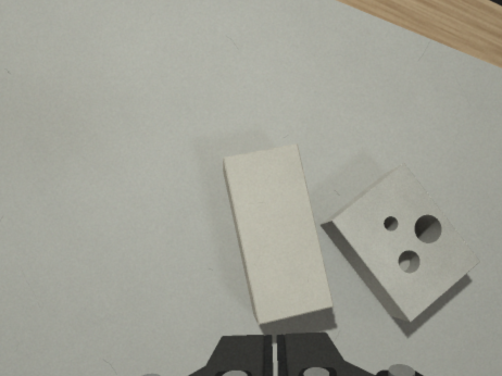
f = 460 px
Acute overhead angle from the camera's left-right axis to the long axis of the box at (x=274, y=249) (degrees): 78
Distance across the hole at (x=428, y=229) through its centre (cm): 1.8
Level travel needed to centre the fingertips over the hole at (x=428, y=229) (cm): 12.5
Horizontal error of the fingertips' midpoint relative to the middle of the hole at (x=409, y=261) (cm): 10.7
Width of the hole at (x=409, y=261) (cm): 1.4
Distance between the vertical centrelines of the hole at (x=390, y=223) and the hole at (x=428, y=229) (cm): 2.5
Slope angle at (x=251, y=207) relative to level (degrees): 0
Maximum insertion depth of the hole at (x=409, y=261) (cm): 1.6
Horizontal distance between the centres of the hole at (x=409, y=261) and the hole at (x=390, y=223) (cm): 2.6
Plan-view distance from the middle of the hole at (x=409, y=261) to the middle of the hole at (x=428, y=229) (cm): 2.4
